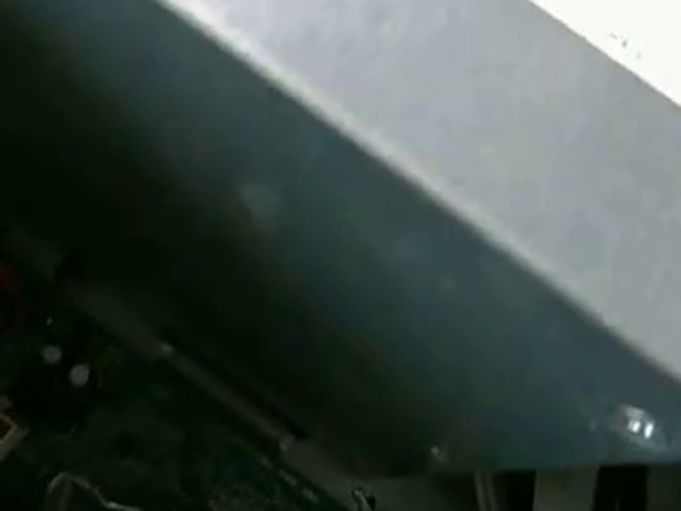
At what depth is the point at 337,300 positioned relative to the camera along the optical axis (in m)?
0.10

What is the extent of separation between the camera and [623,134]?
0.235 feet

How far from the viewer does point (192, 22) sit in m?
0.07

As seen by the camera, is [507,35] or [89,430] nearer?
[507,35]

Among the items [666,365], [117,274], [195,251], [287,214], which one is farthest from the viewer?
[117,274]

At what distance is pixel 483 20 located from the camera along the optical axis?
0.236 ft

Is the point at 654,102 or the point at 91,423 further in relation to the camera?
the point at 91,423

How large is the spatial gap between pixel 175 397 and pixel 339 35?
0.15m

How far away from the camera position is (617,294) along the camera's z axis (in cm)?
6.8

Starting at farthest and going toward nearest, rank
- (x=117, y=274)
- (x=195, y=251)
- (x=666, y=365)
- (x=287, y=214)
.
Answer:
(x=117, y=274)
(x=195, y=251)
(x=287, y=214)
(x=666, y=365)

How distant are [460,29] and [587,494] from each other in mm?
180

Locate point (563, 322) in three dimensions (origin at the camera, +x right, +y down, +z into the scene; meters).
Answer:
(0.018, 0.006, 0.072)

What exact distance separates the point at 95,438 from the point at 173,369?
0.081 feet

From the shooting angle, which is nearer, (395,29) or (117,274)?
(395,29)

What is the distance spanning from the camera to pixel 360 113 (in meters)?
0.07

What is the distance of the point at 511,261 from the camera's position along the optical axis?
0.07 m

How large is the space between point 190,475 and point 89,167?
9.5 centimetres

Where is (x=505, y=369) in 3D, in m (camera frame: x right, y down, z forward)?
(0.017, 0.012, 0.089)

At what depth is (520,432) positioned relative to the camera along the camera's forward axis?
4.05 inches

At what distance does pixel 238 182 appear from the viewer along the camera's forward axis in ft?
0.30

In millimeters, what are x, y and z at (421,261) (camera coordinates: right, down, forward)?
(7, 1, 80)

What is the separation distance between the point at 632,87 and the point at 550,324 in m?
0.02
